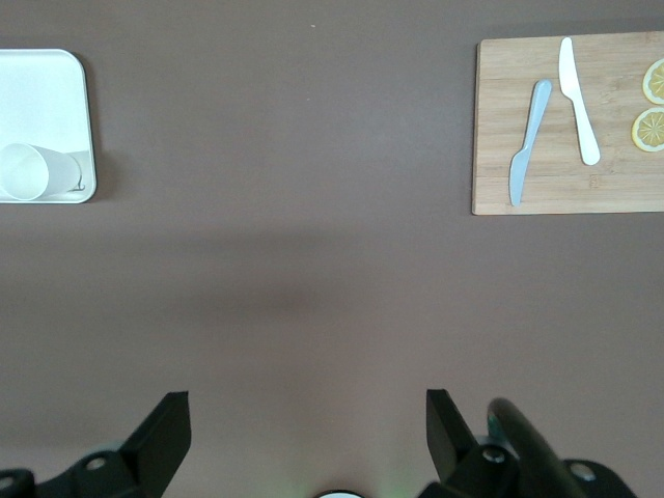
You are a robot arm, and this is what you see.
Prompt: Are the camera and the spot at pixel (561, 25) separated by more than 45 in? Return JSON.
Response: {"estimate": false}

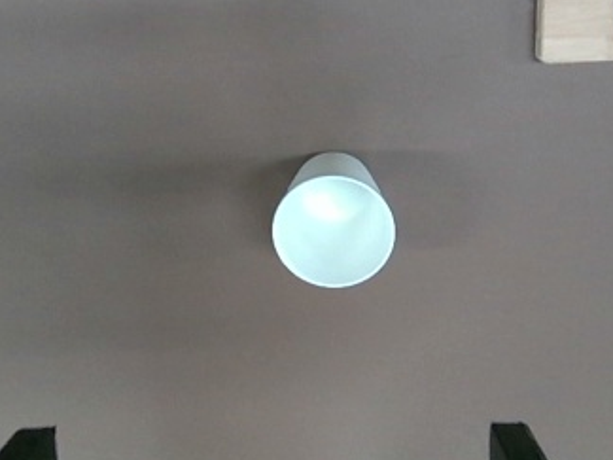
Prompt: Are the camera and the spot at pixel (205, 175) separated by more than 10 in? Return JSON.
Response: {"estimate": true}

